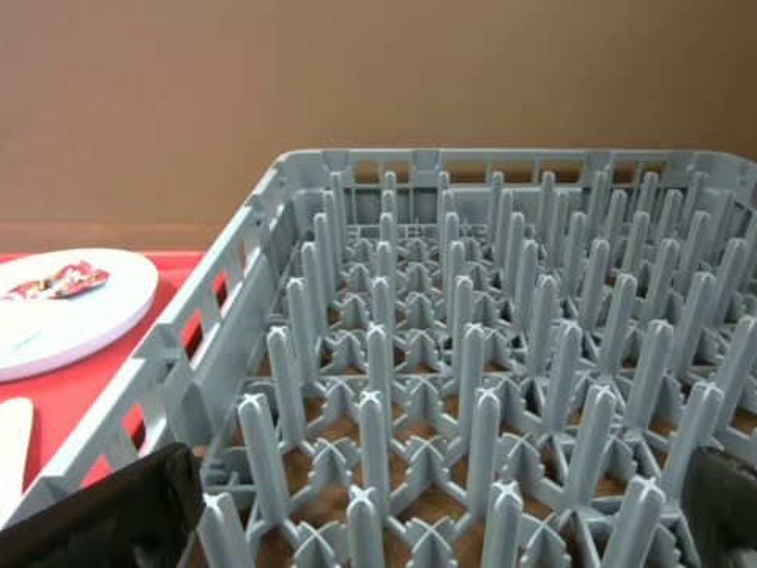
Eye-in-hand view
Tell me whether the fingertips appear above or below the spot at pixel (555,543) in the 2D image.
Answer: Above.
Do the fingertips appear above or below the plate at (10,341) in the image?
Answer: Below.
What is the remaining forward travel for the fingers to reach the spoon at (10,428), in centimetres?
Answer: ~18 cm.
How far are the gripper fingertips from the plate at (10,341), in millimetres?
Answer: ~439 mm.
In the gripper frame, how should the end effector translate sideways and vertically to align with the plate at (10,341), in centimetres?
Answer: 33 cm left, then 13 cm down.
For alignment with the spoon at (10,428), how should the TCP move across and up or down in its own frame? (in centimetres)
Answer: 27 cm left, then 14 cm down.
